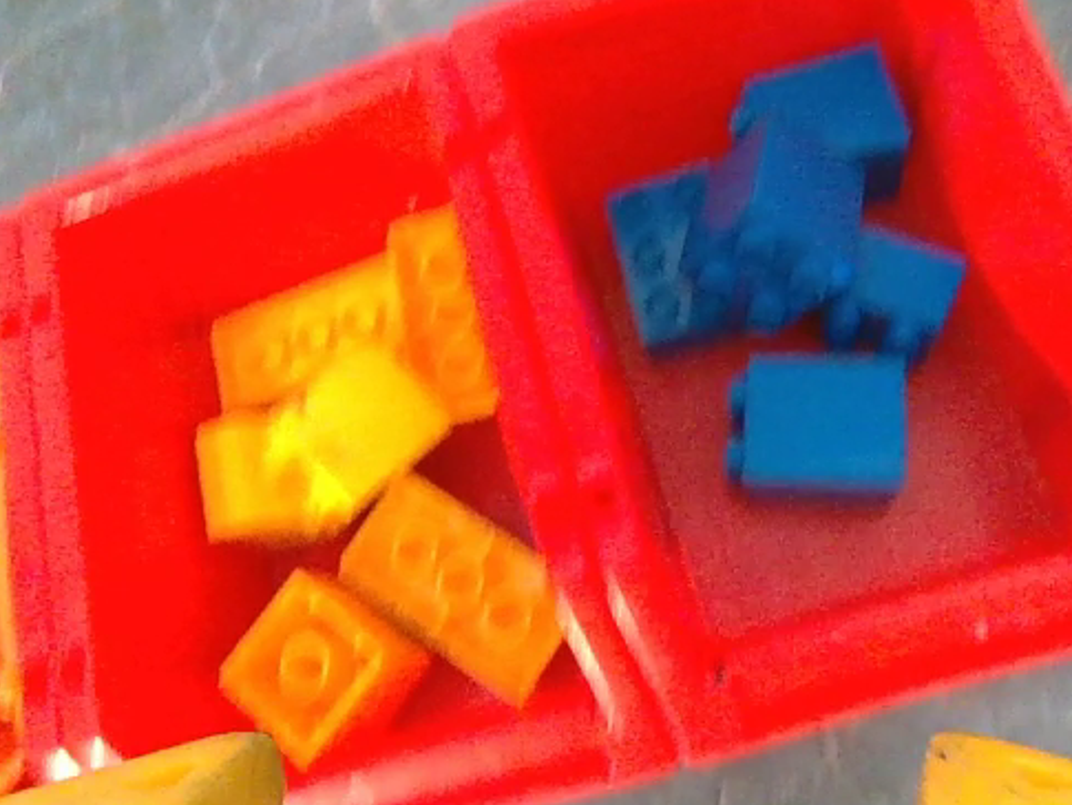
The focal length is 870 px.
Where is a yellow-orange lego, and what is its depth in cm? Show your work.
Pixel: (425, 558)
Edges: (367, 520), (554, 651)
Size in the image = sqrt((554 - 367)^2 + (651 - 520)^2) = 228 px
Real size: about 6.3 cm
Depth = focal length * real size / size in the image = 870 * 6.3 / 228 = 24.0 cm
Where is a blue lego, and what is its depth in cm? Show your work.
Pixel: (818, 419)
Edges: (814, 492), (819, 355)
Size in the image = sqrt((819 - 814)^2 + (492 - 355)^2) = 137 px
Real size: about 3.4 cm
Depth = focal length * real size / size in the image = 870 * 3.4 / 137 = 21.6 cm
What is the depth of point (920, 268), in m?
0.215
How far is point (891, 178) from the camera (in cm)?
23.7
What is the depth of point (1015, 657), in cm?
19.3
